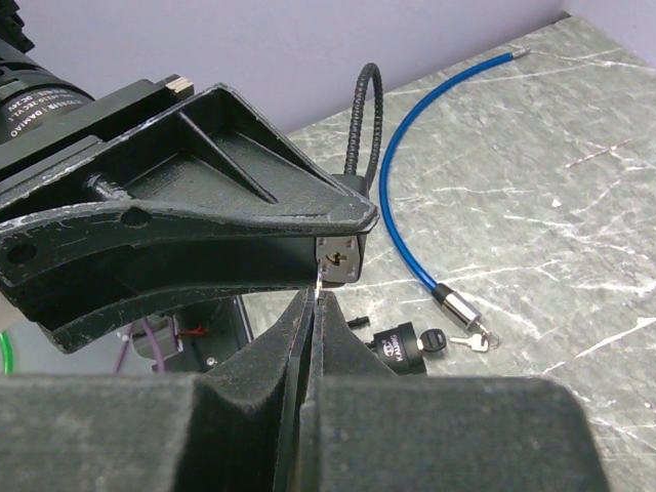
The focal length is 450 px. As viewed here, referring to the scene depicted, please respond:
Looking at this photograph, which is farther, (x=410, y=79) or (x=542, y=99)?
(x=410, y=79)

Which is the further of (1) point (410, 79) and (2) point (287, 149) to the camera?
(1) point (410, 79)

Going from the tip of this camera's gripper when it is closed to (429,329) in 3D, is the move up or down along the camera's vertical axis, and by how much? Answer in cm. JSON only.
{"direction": "down", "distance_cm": 7.8}

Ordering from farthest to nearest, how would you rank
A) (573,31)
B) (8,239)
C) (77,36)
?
(573,31), (77,36), (8,239)

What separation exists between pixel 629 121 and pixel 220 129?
0.667m

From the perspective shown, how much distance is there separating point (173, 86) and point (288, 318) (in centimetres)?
11.2

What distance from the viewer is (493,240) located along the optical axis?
0.573 m

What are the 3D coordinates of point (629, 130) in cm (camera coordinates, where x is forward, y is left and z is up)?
(61.9, -42.8, 16.3)

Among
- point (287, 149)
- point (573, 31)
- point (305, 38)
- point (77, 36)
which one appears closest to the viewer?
point (287, 149)

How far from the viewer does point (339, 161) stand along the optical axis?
698 millimetres

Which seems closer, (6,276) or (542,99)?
(6,276)

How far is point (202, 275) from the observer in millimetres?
181

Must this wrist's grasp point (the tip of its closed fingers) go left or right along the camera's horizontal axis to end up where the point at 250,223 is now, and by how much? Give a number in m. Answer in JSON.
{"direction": "left", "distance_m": 0.022}

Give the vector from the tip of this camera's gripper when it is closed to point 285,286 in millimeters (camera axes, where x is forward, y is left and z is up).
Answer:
(34, 13, 1)

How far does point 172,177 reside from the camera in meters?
0.163

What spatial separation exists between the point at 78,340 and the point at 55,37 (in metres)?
0.535

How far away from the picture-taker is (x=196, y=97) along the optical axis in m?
0.166

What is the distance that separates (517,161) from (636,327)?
266mm

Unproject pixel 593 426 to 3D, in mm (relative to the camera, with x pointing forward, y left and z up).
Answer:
(442, -268, -182)

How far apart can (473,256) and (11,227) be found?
0.522 m

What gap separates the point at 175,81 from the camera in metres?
0.175

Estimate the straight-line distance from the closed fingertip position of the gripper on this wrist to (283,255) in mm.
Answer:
42

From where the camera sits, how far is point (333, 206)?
0.161 m

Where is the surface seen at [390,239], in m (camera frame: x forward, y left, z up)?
(0.604, -0.084, 0.009)

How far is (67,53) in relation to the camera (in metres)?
0.567

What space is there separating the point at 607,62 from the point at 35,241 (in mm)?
830

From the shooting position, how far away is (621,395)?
45.1 cm
